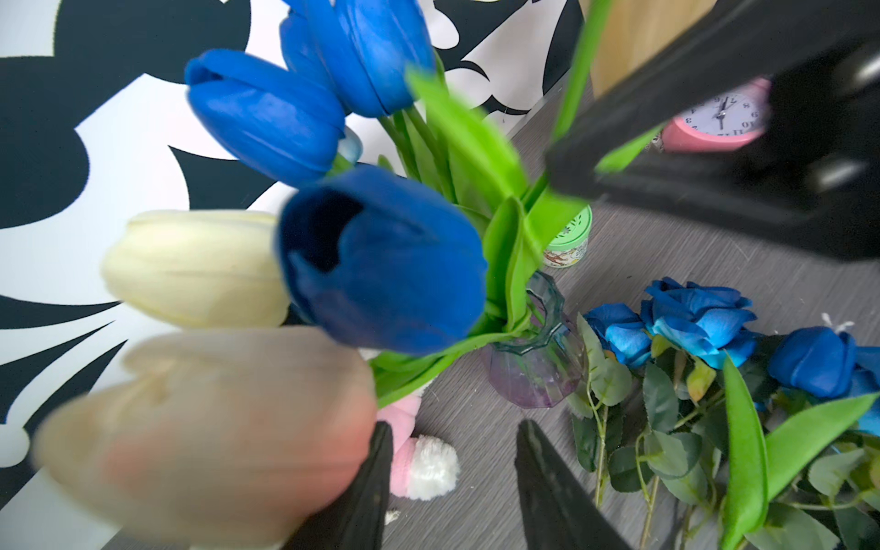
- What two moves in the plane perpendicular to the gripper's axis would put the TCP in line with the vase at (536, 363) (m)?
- 0.064 m to the right; 0.072 m down
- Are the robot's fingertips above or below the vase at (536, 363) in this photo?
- below
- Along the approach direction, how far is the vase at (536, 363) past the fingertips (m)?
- 0.106 m
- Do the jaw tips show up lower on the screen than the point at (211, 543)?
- no
